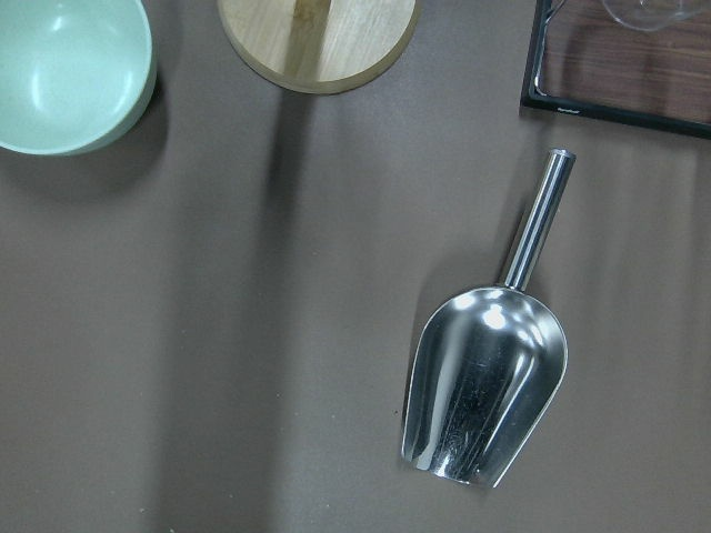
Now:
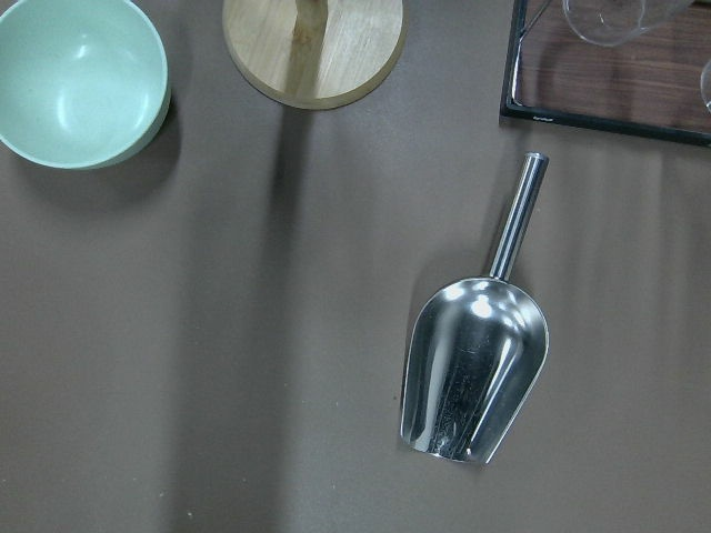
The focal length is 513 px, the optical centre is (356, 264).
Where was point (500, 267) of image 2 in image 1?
[517, 275]
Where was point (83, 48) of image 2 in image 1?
[61, 19]
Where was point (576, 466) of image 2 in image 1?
[589, 490]
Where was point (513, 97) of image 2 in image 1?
[537, 85]
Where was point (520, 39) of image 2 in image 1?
[546, 21]
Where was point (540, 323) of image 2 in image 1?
[558, 338]
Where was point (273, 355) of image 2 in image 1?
[266, 363]
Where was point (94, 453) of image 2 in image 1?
[70, 464]
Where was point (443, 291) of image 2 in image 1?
[453, 300]
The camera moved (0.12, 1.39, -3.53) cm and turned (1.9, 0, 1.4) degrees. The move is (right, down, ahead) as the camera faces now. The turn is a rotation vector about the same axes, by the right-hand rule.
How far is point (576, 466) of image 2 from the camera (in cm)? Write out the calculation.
Same point in image 1: (589, 490)
Lens distortion: small
Corrected for the turn = (589, 490) rotated by (-1.9, 0, -1.4) degrees = (598, 505)
Disparity in y = 505 − 466 = 39 px
Pixels from centre = 505 − 264 = 241 px
Depth = (focal length × move down − pixels from centre × move ahead) / disparity = (513 × 1.39 − 241 × (-3.53)) / 39 = (713.07 − (-850.73)) / 39 = 1563.8 / 39 = 40.1 cm
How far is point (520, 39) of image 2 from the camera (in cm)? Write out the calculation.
Same point in image 1: (546, 21)
Lens distortion: small
Corrected for the turn = (546, 21) rotated by (-1.9, 0, -1.4) degrees = (537, 37)
Disparity in x = 537 − 520 = 17 px
Pixels from centre = 537 − 356 = 181 px
Depth = (focal length × move right − pixels from centre × move ahead) / disparity = (513 × 0.12 − 181 × (-3.53)) / 17 = (61.56 − (-638.93)) / 17 = 700.49 / 17 = 41.2 cm
